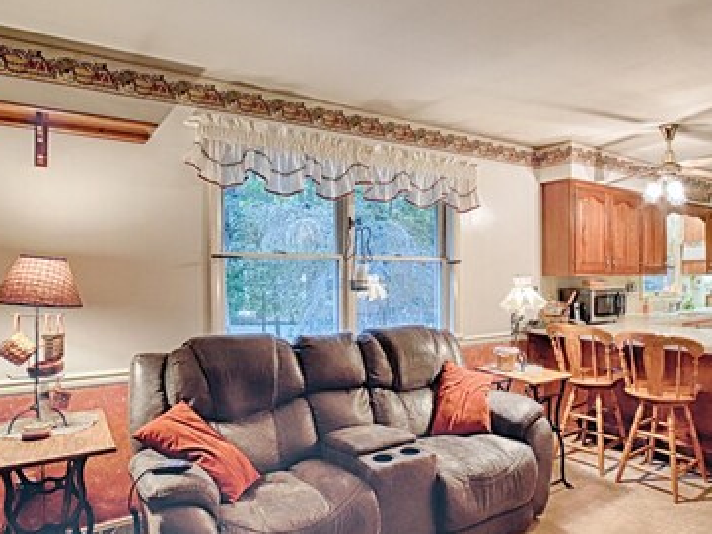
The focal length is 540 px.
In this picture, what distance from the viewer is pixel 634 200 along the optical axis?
5.12 m

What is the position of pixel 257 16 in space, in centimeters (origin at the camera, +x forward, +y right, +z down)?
(260, -42, -113)

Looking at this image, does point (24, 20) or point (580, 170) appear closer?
point (24, 20)

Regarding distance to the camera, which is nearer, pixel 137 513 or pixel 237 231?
pixel 137 513

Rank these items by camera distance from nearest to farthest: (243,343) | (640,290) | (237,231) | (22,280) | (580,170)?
(22,280) < (243,343) < (237,231) < (580,170) < (640,290)

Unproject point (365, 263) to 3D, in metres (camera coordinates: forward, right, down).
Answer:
(4.08, 0.10, -0.02)

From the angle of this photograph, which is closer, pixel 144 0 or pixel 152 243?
pixel 144 0

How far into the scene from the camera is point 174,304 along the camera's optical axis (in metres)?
3.37

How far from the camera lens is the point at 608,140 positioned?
4510 mm

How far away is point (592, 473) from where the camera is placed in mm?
3564

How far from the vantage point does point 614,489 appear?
129 inches

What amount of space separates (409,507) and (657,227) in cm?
442

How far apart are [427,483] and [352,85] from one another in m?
2.37

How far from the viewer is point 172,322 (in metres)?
3.36

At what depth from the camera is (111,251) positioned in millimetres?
3218

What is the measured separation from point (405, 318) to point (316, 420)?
1442 mm

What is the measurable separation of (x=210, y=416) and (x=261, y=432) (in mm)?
263

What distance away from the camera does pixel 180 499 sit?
7.04 feet

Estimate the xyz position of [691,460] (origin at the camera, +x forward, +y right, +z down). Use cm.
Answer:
(340, 233, 135)

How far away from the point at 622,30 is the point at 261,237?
2448 mm

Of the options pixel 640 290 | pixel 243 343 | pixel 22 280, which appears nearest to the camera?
pixel 22 280

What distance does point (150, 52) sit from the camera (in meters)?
3.12

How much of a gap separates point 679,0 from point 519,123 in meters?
1.99
